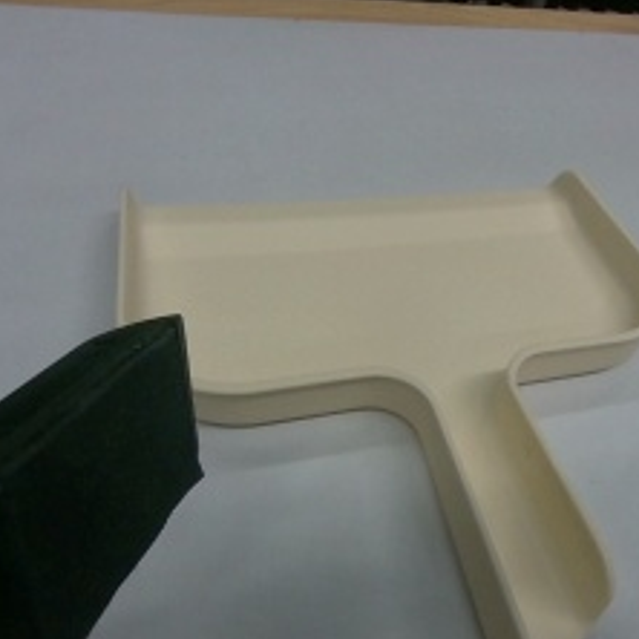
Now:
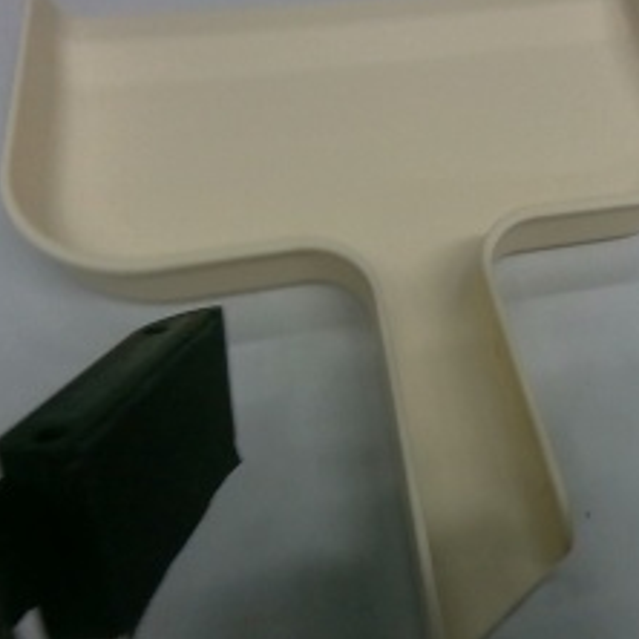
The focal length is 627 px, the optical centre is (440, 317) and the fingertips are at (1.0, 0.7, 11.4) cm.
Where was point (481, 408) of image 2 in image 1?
[519, 498]
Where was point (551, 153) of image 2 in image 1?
[537, 309]
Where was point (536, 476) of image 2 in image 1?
[575, 541]
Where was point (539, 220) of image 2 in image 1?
[543, 354]
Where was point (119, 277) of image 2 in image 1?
[220, 402]
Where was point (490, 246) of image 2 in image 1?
[514, 370]
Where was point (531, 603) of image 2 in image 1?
out of view
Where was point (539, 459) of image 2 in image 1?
[578, 523]
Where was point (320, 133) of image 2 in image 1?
[361, 292]
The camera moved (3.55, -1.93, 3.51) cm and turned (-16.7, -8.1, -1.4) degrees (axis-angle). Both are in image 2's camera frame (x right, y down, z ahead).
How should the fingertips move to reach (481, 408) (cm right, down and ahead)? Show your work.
In image 1: (519, 498)
Lens distortion: small
Corrected for the turn = (519, 498) rotated by (16.7, 8.1, 1.4) degrees = (605, 315)
Shift in x = 605 - 481 = 124 px
Pixels from centre = 605 - 440 = 165 px
Depth = (focal length * move right - pixels from centre * move ahead) / shift = (627 * 3.55 - 165 * 3.51) / 124 = (2225.85 - 579.15) / 124 = 1646.7 / 124 = 13.3 cm
Right of the camera = (x - centre x) * depth / focal length = (481 - 440) * 13.3 / 627 = 0.9 cm
Down from the camera = (y - centre y) * depth / focal length = (408 - 317) * 13.3 / 627 = 1.9 cm
Offset = (right, down, depth) - fingertips = (0.9, 1.9, 13.3) - (1.0, 0.7, 11.4) = (-0.1, 1.2, 1.9) cm
Between the fingers? no
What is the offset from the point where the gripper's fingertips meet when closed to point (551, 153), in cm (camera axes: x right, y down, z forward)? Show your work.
In image 1: (537, 309)
Lens distortion: small
Corrected for the turn = (537, 309) rotated by (16.7, 8.1, 1.4) degrees = (641, 120)
Shift in x = 641 - 551 = 90 px
Pixels from centre = 641 - 440 = 201 px
Depth = (focal length * move right - pixels from centre * move ahead) / shift = (627 * 3.55 - 201 * 3.51) / 90 = (2225.85 - 705.51) / 90 = 1520.34 / 90 = 16.9 cm
Right of the camera = (x - centre x) * depth / focal length = (551 - 440) * 16.9 / 627 = 3.0 cm
Down from the camera = (y - centre y) * depth / focal length = (153 - 317) * 16.9 / 627 = -4.4 cm
Offset = (right, down, depth) - fingertips = (3.0, -4.4, 16.9) - (1.0, 0.7, 11.4) = (2.0, -5.1, 5.5) cm
Between the fingers? no
